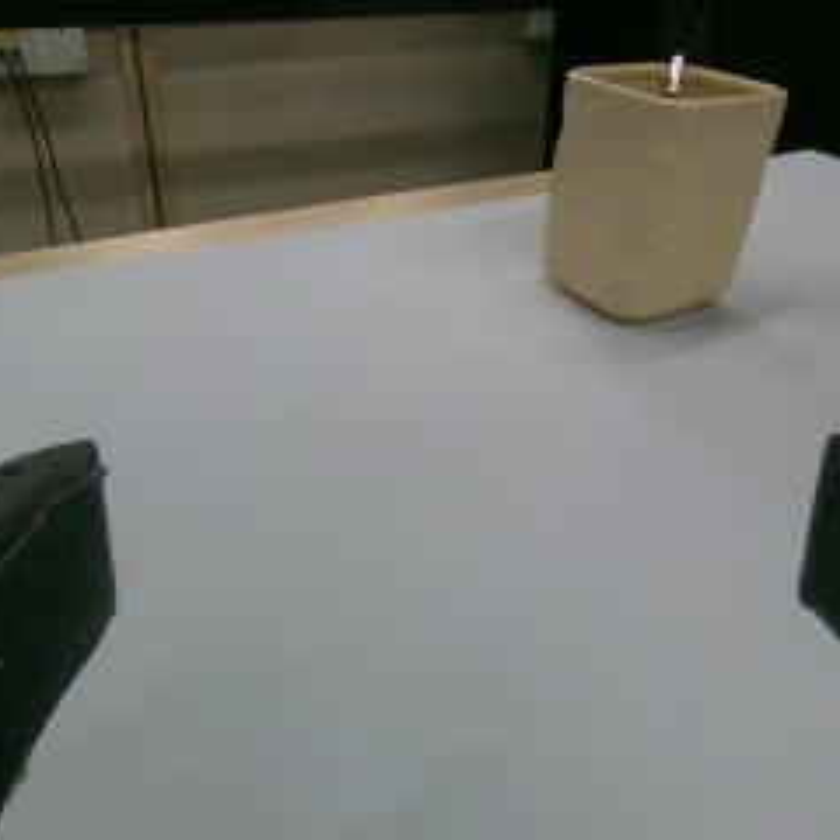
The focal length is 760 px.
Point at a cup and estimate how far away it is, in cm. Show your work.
Pixel: (663, 159)
Edge pixels: (625, 320), (675, 98)
Span in pixels = √((675 − 625)² + (320 − 98)²) = 228 px
Actual span ≈ 10.4 cm
Depth = focal length × actual span / span in pixels = 760 × 10.4 / 228 = 34.7 cm
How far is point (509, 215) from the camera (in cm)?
51.6
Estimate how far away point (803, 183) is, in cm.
59.8
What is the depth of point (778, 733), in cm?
19.7
